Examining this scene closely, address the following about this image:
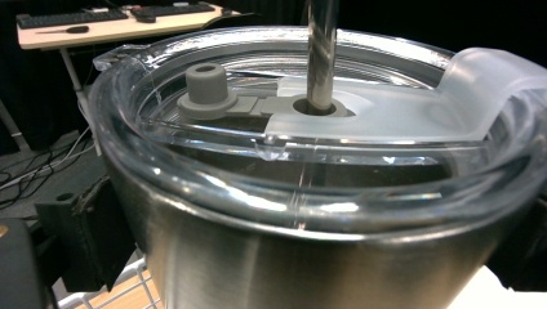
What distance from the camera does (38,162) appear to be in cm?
153.7

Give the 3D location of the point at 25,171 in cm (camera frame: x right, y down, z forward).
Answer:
(-131.8, 9.6, 147.8)

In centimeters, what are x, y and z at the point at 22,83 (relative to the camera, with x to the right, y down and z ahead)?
(-127.5, -36.4, 141.6)

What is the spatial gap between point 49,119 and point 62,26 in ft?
2.17

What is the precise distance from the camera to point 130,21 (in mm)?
1250

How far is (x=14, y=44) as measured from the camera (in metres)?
1.33

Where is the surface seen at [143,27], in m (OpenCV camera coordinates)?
(-0.542, -0.535, 1.171)

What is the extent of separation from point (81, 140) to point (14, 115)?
0.33 m

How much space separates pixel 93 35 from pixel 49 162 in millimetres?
887

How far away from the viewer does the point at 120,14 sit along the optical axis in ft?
4.28

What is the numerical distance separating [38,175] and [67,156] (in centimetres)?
17.0

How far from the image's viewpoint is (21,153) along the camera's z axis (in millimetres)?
1591

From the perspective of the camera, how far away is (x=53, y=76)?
1514 millimetres

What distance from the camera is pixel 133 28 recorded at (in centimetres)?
115.5

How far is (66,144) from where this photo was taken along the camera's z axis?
1677mm

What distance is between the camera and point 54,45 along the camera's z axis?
1.02 m
